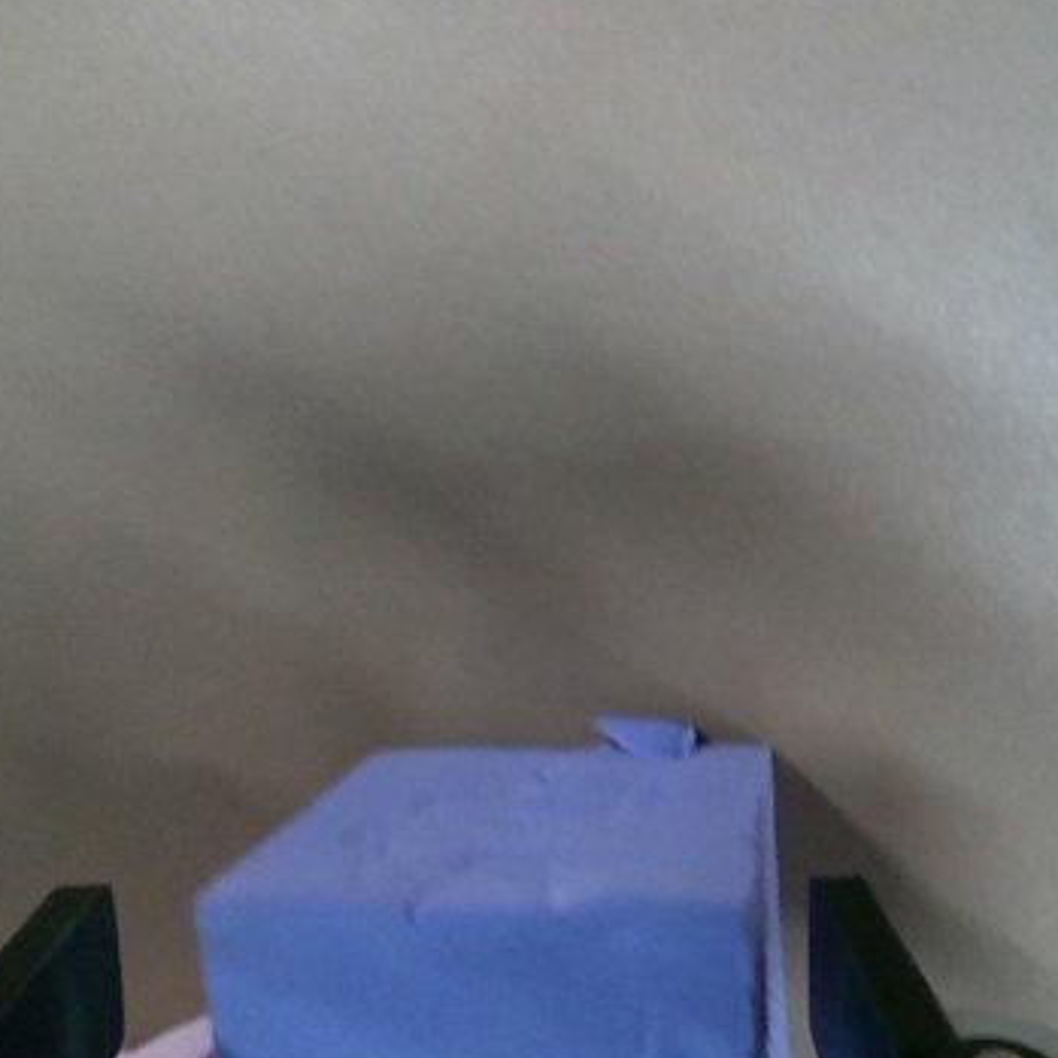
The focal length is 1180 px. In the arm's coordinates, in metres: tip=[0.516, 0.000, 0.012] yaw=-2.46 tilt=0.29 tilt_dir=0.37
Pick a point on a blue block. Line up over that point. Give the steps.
Blue block: at (498, 974)
Going straight down, the gripper lands at: (467, 898)
Gap right in the picture ≈ 0.019 m
Gap up in the picture ≈ 0.012 m (measured in the arm's xy plane; from this camera angle, the point appears below the landing spot)
Picture right, in the arm's axes = (cos(yaw), sin(yaw)) = (cos(-2.46), sin(-2.46)) = (-0.777, -0.630)
Picture up, in the arm's axes = (-sin(yaw), cos(yaw)) = (0.630, -0.777)
Move = gap right * picture right + gap up * picture up = 0.019 * (-0.777, -0.630) + 0.012 * (0.630, -0.777) = (-0.007, -0.021) m
Goal = tip + move = (0.516, 0.000) + (-0.007, -0.021) = (0.509, -0.021) m
Length of the move = sqrt((-0.007)^2 + (-0.021)^2) = 0.022 m
Lined up to begin with (within 0.02 m)? 0.022 >= 0.02, so no
